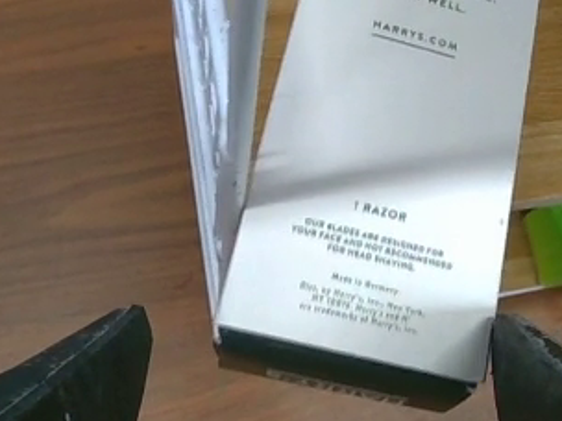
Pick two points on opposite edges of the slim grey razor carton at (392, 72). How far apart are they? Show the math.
True span ~ 5.5 cm
Edges: (285, 55), (524, 93)
Apparent span = sqrt((524 - 285)**2 + (93 - 55)**2) = 242 px
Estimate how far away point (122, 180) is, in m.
0.43
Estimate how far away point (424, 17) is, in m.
0.17
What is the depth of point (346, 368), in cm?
14.3
